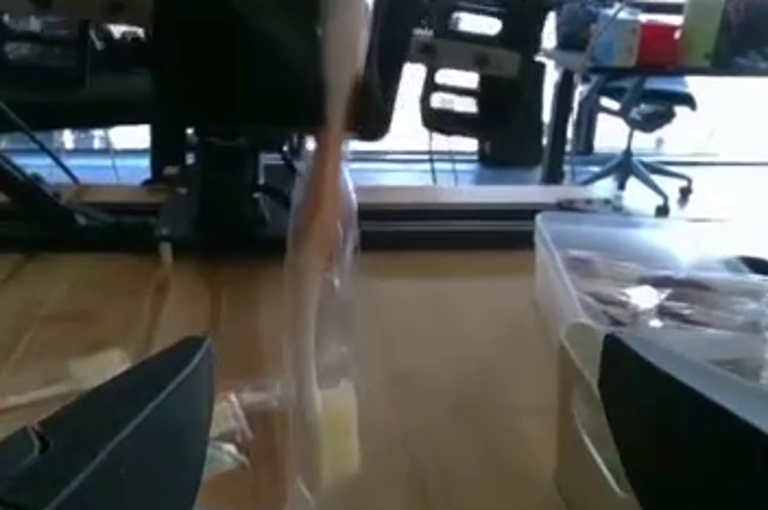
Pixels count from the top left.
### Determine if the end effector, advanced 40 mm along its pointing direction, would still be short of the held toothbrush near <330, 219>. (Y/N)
Y

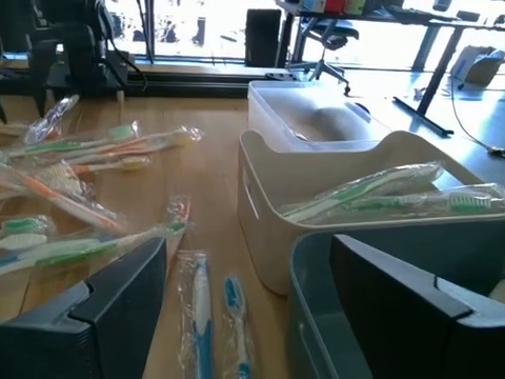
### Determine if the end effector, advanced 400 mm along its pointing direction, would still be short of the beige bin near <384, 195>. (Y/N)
N

